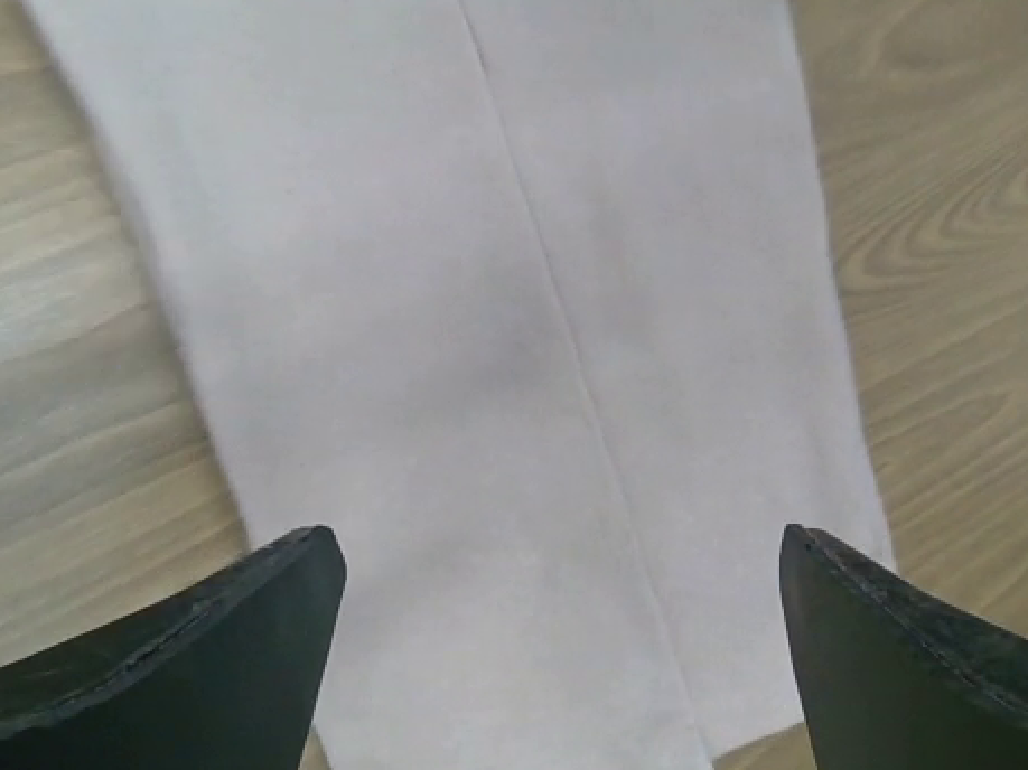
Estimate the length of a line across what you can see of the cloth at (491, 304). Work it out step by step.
Actual span ≈ 21.8 cm
Endpoints: (206, 421), (813, 174)
Span in pixels = √((813 - 206)² + (421 - 174)²) = 655 px
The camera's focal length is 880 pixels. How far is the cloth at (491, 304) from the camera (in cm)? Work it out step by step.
Distance from the camera = focal length · actual span / span in pixels = 880 · 21.8 / 655 = 29.3 cm
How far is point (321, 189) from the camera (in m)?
0.25
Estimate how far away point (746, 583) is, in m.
0.32
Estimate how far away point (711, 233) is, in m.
0.30
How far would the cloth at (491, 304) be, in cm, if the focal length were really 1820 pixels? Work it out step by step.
Distance from the camera = focal length · actual span / span in pixels = 1820 · 21.8 / 655 = 60.6 cm
